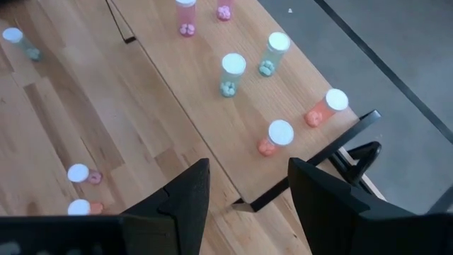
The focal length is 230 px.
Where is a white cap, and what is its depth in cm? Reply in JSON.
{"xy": [280, 128], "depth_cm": 23.4}
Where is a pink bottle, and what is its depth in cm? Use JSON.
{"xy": [334, 103], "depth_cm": 25.1}
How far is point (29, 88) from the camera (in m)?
0.428
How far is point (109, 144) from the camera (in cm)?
41.2
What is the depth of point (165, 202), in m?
0.065
